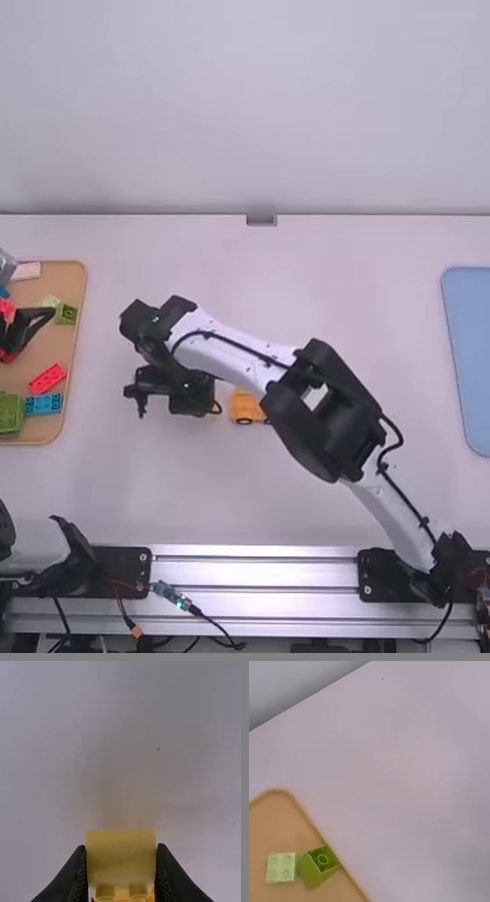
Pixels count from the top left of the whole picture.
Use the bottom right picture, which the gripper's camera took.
Measure the gap from the fingertips to the pale green block near column 282, row 868. Use m. Number only. Answer: 0.252
For the next grasp on the darker green block near column 319, row 865, shift left or shift right? Answer: left
How far forward must the end effector still travel before its fingertips draw even with the darker green block near column 319, row 865? Use m. Number only. Answer: 0.159
